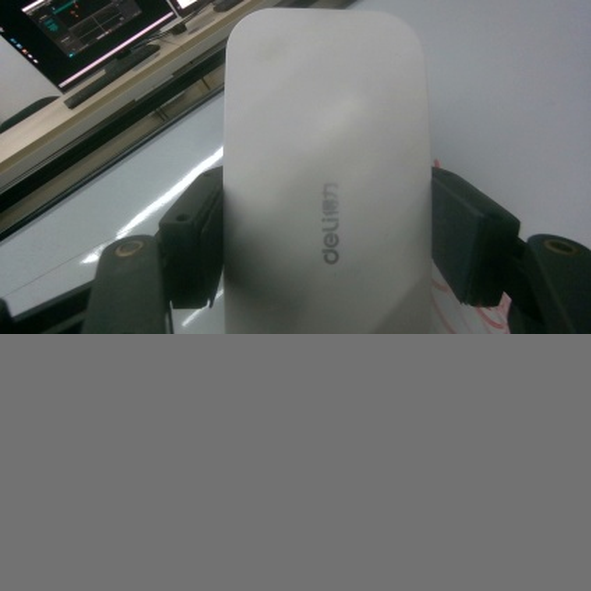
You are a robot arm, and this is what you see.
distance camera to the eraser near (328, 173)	0.088 metres
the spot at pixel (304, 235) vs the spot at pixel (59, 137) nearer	The spot at pixel (304, 235)
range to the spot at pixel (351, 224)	0.087 metres
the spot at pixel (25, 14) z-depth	1.266 metres
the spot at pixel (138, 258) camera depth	0.063 metres
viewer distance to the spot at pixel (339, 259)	0.086 metres
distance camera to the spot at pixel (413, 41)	0.095 metres
